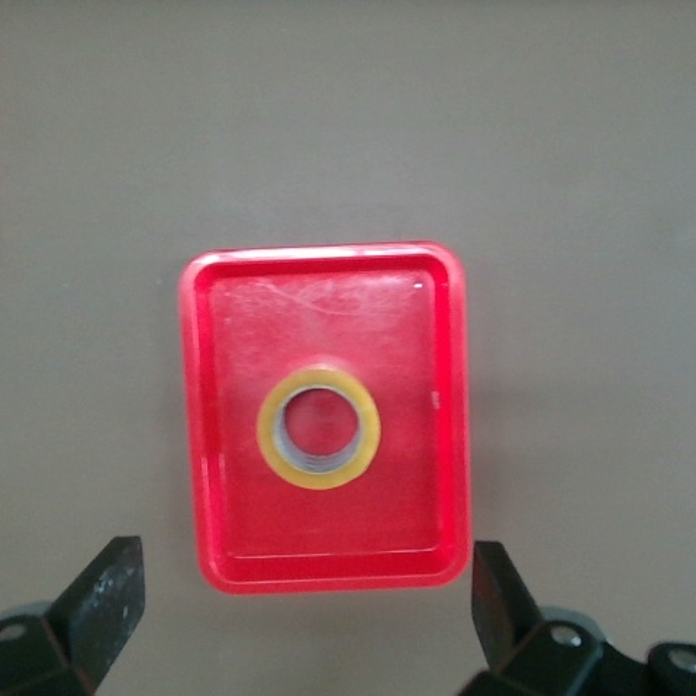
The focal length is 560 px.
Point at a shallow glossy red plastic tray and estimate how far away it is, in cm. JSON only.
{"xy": [370, 312], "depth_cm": 55.2}
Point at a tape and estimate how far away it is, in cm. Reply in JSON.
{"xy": [319, 471], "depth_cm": 51.5}
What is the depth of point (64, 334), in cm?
55.7
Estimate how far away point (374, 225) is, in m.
0.548
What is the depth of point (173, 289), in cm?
55.3
